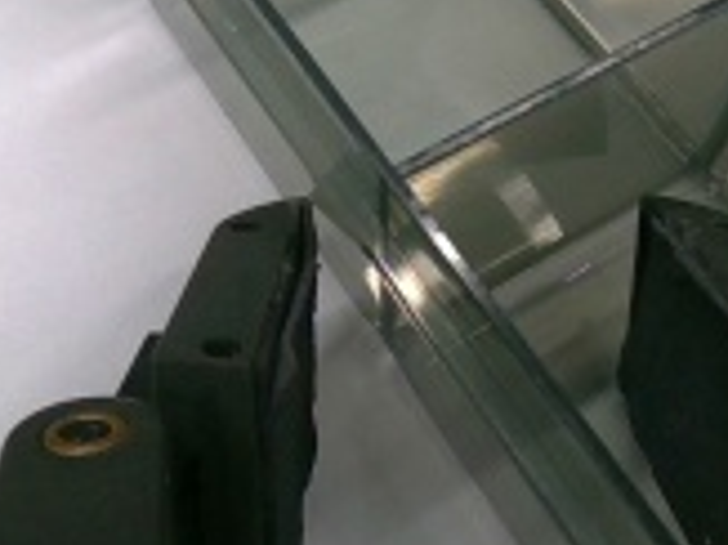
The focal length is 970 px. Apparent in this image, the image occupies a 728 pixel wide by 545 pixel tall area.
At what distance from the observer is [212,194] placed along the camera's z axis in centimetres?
12.1

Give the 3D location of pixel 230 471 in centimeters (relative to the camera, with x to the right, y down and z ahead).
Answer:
(-0.9, 1.4, 6.8)

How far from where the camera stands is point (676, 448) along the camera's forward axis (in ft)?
0.266

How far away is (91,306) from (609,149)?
0.062 meters

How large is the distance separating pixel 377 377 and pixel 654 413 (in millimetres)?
34

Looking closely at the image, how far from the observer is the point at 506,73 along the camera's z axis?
5.02 inches

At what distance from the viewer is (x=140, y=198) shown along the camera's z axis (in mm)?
121

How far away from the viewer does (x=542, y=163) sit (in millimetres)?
88

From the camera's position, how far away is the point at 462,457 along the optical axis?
0.105 m

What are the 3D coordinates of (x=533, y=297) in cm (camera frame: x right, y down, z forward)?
(2.0, 0.3, 11.3)

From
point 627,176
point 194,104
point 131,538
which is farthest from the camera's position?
point 194,104

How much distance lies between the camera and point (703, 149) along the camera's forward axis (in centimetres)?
11.3

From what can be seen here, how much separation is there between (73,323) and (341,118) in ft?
0.175

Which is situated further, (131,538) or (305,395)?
(305,395)

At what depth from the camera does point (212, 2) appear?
3.50 inches

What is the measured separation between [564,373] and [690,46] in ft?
0.133

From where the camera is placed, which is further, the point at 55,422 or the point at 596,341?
the point at 596,341

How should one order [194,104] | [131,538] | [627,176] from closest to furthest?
[131,538] → [627,176] → [194,104]

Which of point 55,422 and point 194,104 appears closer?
point 55,422

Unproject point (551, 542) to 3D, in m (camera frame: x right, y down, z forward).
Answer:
(0.018, 0.026, 0.093)

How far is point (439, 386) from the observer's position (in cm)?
10.0

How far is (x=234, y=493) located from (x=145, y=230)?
2.26 inches

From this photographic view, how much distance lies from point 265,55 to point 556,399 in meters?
0.039
